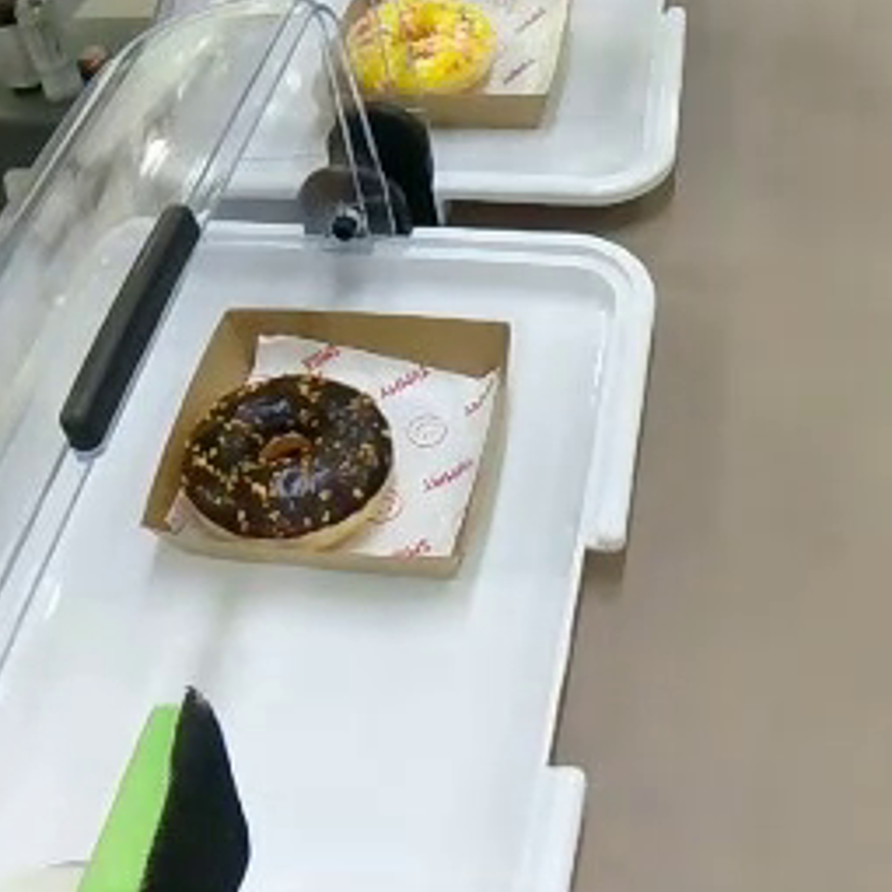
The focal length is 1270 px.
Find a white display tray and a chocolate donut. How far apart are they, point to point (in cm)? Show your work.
White display tray: pixel (379, 697), depth ≈ 48.4 cm
Chocolate donut: pixel (288, 466), depth ≈ 54.5 cm
Offset in the image plane ≈ 9.5 cm
Depth offset = 54.5 - 48.4 = 6.1 cm
Total distance = √(offset in the image plane² + depth offset²) = √(9.5² + 6.1²) = 11.3 cm
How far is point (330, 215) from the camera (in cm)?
62.3
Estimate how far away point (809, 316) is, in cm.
61.2
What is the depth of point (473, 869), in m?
0.430
